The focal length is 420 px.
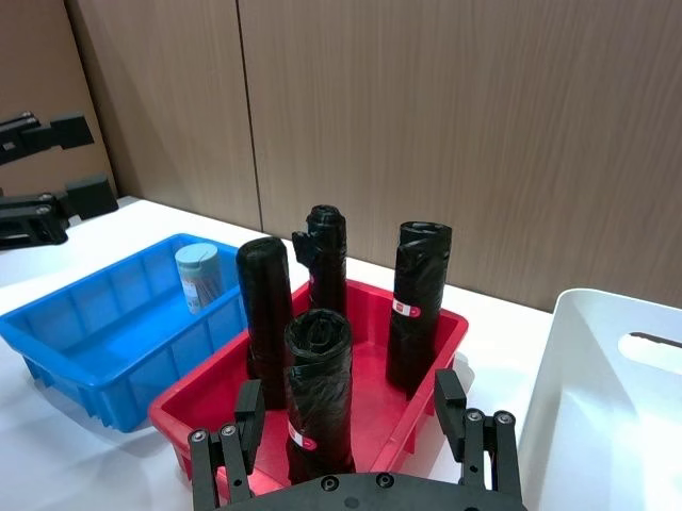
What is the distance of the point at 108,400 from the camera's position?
34.9cm

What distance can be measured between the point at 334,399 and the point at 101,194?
0.16 metres

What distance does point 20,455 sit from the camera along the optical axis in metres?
0.36

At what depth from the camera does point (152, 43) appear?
67.5 centimetres

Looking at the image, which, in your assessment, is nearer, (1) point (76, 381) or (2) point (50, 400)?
(1) point (76, 381)

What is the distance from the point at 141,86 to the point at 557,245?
0.71 meters

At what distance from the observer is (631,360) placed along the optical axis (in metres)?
0.37

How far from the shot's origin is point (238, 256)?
0.33 meters

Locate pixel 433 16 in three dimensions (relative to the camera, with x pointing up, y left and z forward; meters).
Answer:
(0.264, -0.103, 0.457)

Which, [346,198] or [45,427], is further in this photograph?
[346,198]

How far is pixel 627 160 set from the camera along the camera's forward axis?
41.9 centimetres

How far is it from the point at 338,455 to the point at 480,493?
178 millimetres

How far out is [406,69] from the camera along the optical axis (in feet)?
1.63

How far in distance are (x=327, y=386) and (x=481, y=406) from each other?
0.759 ft

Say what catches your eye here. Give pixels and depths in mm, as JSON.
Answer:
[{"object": "blue box", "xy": [85, 340], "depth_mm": 476}]

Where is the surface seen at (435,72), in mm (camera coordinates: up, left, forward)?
(211, -111, 480)

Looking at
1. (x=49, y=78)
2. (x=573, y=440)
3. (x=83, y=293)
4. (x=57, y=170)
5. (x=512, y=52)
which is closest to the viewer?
(x=573, y=440)

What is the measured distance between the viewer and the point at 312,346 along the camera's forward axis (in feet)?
0.78
